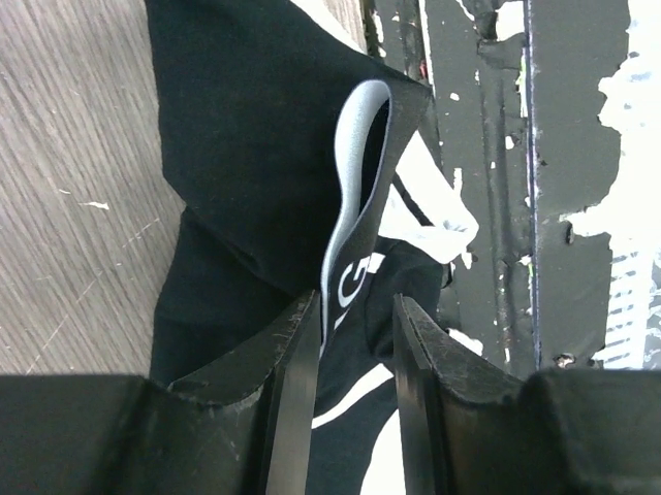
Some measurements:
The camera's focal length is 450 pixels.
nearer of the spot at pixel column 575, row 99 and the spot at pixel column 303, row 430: spot at pixel column 303, row 430
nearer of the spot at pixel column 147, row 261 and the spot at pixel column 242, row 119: spot at pixel column 242, row 119
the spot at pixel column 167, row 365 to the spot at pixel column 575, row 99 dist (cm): 21.0
